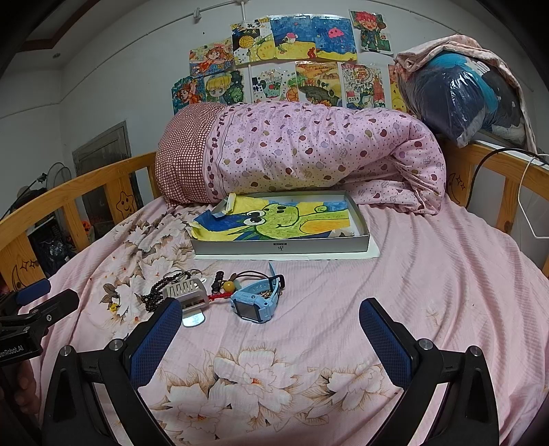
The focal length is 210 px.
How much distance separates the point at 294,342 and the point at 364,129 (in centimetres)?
47.4

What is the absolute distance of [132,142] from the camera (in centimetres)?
123.0

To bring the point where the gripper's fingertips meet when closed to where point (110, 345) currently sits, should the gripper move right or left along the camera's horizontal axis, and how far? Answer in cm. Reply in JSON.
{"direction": "left", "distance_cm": 6.7}

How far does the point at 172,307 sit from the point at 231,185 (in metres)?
0.509

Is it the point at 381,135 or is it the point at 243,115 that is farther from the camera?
the point at 243,115

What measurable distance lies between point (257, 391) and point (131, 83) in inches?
73.85

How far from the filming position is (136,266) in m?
0.348

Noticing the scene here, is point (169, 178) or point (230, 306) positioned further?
point (169, 178)

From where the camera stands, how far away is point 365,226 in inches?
14.66

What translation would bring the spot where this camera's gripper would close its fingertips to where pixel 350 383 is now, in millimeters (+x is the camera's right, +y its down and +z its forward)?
(77, 106, 31)

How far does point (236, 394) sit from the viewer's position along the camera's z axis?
6.45 inches

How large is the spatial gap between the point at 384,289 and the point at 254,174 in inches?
16.39

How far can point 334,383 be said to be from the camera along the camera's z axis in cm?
16.5

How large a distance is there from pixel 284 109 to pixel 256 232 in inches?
16.32

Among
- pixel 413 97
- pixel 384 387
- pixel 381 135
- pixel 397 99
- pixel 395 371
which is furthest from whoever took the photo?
pixel 397 99

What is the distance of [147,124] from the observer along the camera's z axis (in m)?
1.162

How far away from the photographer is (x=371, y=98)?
95.1 centimetres

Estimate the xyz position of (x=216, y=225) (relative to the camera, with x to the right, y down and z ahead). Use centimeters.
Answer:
(-13.4, -3.4, 50.7)

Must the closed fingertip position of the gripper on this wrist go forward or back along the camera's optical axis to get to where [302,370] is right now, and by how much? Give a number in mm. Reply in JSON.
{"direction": "forward", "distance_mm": 56}

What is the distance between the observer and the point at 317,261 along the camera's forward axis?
0.354m

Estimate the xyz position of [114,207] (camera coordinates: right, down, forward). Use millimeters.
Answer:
(-513, -102, 548)

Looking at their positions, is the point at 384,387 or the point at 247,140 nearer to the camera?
the point at 384,387

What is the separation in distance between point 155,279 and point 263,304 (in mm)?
231

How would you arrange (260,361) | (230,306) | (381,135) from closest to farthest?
(260,361) < (230,306) < (381,135)

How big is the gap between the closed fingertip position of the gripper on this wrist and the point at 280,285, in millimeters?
170

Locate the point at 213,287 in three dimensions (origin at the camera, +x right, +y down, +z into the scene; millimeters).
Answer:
(-88, 75, 312)

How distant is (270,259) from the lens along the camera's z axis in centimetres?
37.8
